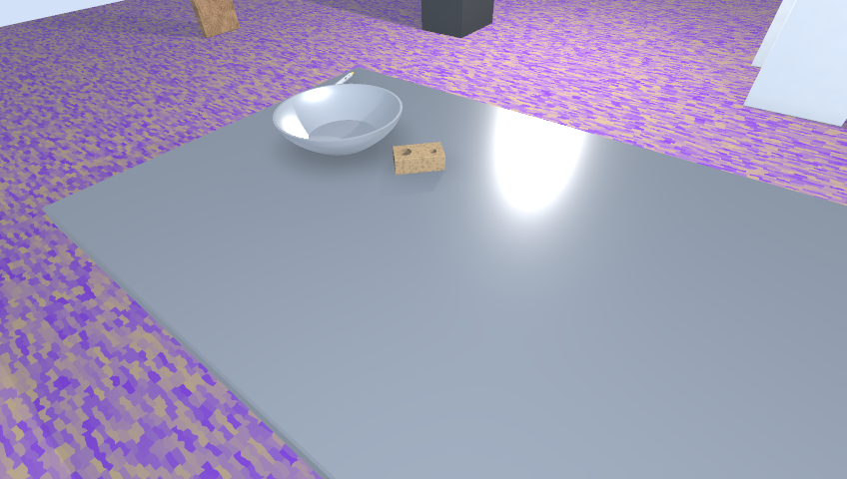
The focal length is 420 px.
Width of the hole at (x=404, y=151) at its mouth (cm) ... 1.7
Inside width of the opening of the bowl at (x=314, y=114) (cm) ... 16.4
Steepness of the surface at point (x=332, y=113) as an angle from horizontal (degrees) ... 39
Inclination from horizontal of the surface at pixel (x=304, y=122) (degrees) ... 40
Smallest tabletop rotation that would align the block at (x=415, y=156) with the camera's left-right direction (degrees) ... 8
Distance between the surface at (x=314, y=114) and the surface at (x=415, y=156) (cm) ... 19.5
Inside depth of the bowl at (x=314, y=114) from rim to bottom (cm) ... 3.9
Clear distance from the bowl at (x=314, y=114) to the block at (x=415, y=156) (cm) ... 1.8
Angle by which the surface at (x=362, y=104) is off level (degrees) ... 45
